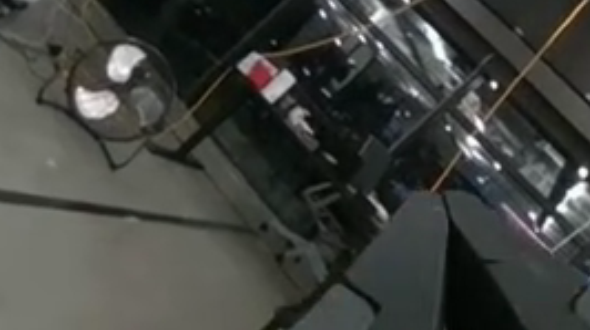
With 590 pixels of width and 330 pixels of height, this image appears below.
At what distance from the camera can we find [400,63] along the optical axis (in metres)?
4.540

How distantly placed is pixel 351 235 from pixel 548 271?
4606 millimetres

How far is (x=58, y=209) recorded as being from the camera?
3426 mm

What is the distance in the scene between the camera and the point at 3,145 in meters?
3.528

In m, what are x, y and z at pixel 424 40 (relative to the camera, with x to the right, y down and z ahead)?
(0.837, -0.796, 4.503)

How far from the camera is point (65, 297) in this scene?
2.947m

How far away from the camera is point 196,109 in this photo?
16.601 feet

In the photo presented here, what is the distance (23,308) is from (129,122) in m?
1.904

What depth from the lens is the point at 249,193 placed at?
503.4cm

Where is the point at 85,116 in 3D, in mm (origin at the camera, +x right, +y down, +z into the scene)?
(-1206, -294, 4349)

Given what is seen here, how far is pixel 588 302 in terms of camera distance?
67 millimetres

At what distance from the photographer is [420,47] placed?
4.505m

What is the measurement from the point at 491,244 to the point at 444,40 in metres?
4.550

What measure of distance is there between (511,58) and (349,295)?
4412 millimetres

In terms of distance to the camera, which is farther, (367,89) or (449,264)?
(367,89)

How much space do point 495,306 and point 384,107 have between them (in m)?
4.541

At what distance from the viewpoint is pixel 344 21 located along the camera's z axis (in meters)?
4.710

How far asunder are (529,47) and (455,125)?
65.3 centimetres

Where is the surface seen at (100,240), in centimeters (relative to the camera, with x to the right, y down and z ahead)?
(-88.9, 34.3, 351.7)
